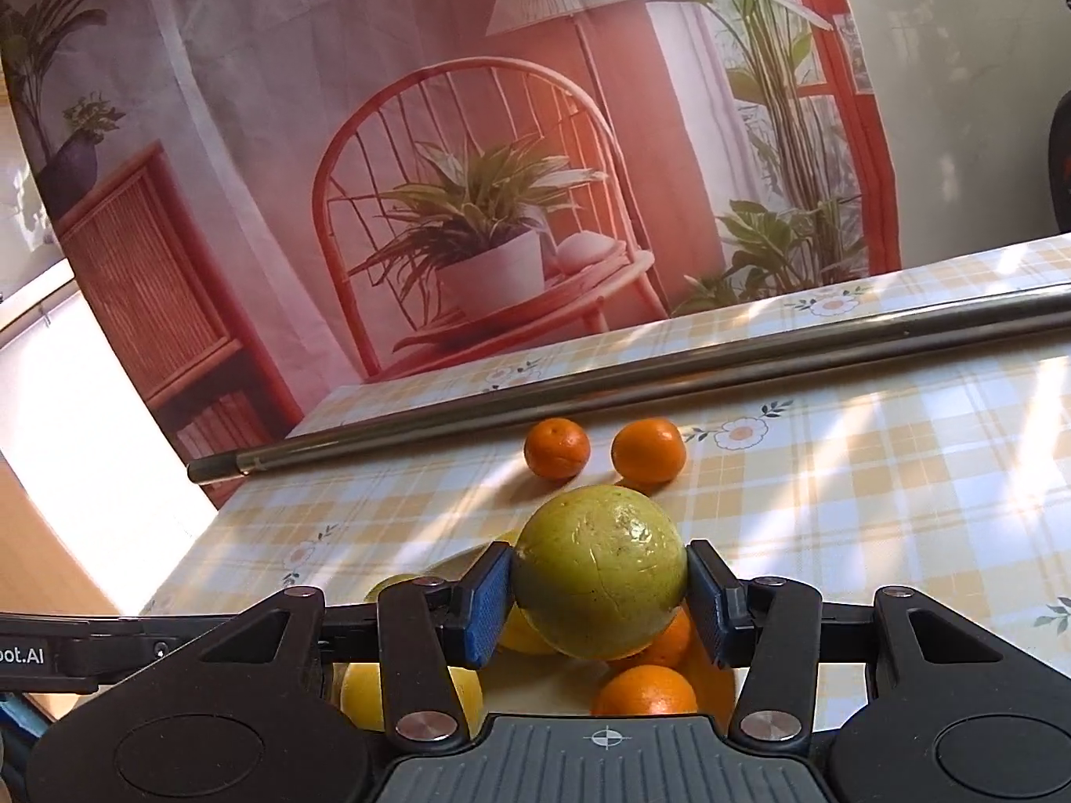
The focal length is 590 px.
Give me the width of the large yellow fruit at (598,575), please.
approx. 0.040 m

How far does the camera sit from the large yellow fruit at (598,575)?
approx. 0.123 m

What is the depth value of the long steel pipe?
approx. 0.288 m

